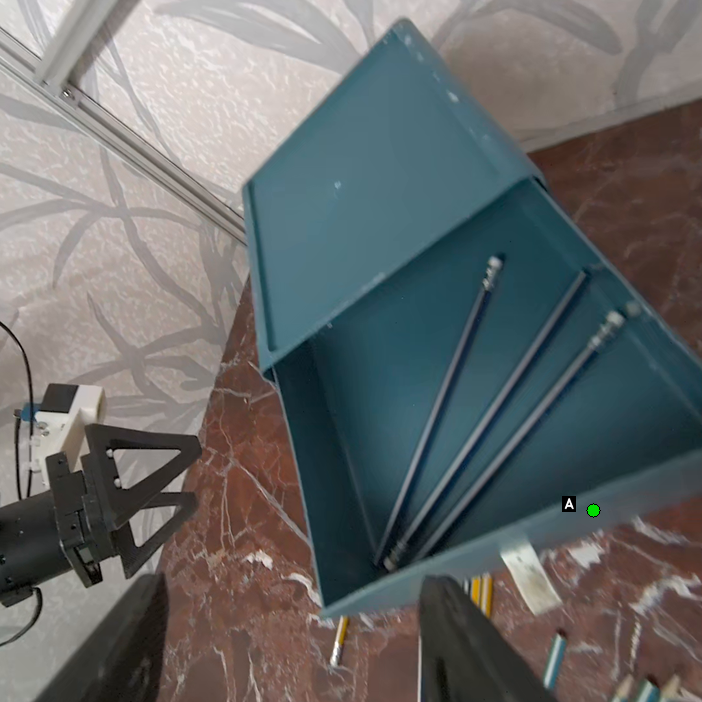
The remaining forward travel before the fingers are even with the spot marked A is 59 mm.
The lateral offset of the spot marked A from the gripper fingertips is 113 mm right.
